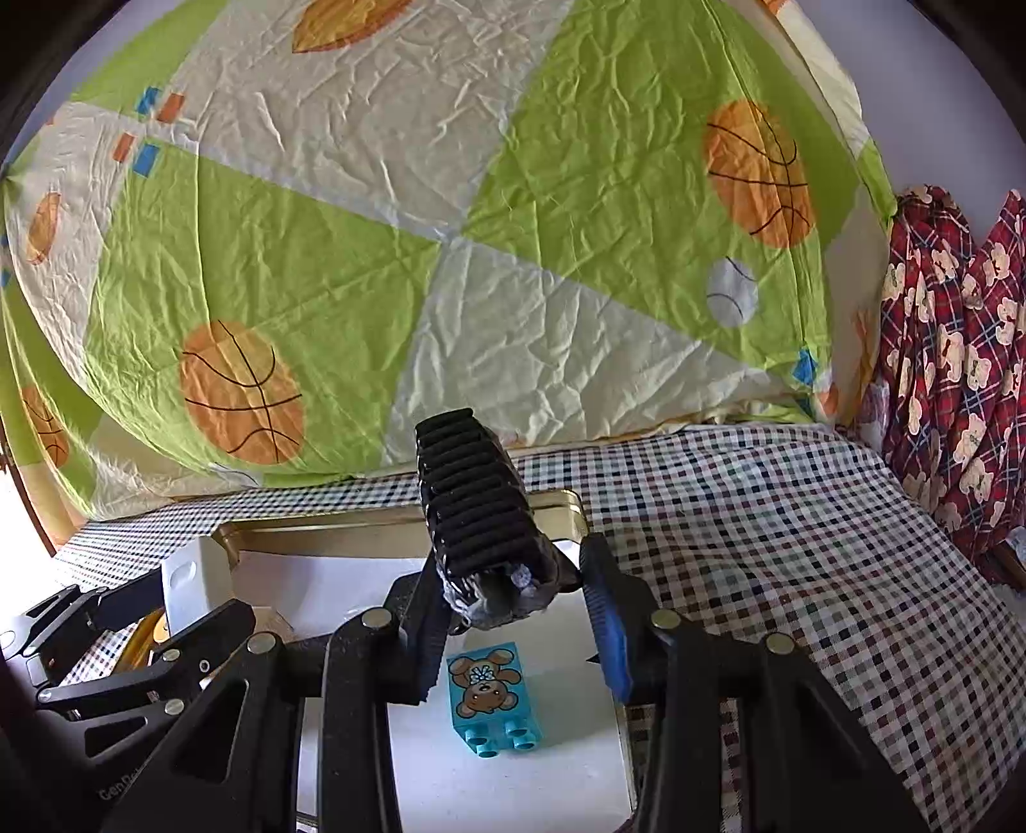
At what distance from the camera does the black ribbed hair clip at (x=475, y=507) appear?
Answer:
10.3 centimetres
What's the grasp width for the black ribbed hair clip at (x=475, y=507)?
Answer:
2.9 centimetres
